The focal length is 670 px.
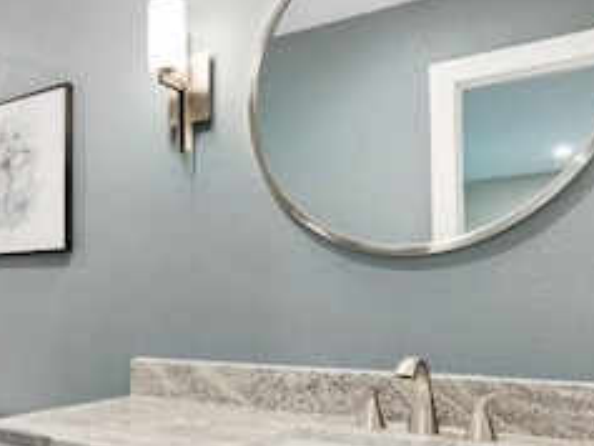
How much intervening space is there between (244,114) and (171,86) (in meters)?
0.21

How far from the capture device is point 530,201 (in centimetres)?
146

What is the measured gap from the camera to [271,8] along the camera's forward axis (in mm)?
1747

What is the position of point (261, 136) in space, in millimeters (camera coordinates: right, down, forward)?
(-103, -207, 1708)

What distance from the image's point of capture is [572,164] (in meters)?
1.44

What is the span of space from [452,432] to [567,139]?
0.60m

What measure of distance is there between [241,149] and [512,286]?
704mm

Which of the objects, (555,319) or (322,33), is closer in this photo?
(555,319)

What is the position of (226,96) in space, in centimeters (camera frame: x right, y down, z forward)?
(-20, -32, 178)

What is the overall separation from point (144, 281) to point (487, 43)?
98 centimetres

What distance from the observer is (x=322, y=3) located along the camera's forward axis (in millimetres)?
1691

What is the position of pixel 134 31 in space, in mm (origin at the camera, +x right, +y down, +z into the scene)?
(-484, -550, 1947)

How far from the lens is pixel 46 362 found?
194 cm

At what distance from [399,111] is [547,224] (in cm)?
38

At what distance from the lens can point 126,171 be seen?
6.20ft

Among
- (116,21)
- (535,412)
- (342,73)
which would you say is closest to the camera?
(535,412)

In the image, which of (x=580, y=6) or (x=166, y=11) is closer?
(x=580, y=6)

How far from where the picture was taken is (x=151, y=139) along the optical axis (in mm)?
1862

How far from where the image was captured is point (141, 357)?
178 centimetres

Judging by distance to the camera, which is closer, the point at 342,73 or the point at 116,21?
the point at 342,73

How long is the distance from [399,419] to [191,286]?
0.62 meters

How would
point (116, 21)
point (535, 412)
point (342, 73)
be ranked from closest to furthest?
point (535, 412) → point (342, 73) → point (116, 21)

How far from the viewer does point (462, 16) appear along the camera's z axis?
61.6 inches
